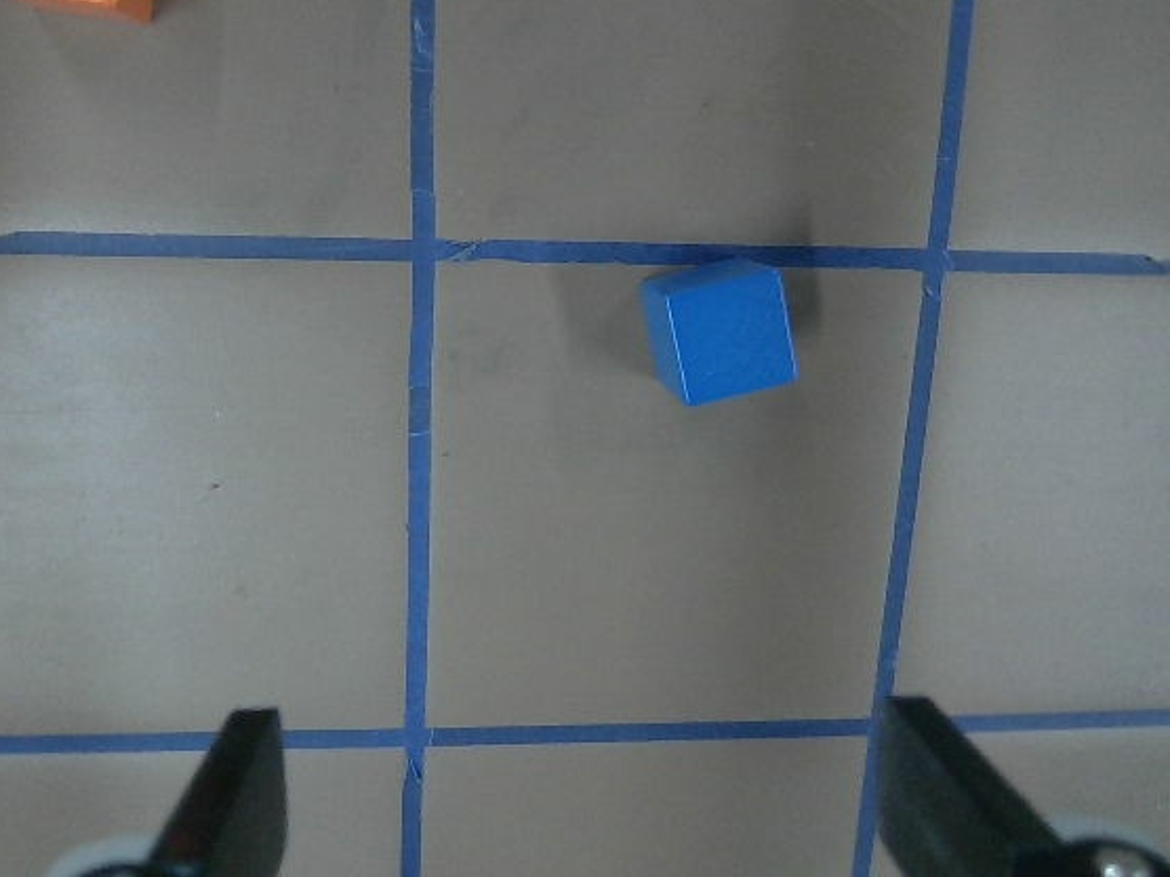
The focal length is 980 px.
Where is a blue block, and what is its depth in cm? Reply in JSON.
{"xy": [718, 320], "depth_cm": 39.8}
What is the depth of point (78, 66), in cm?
40.6
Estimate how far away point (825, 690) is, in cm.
49.4
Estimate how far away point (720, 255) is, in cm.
44.3
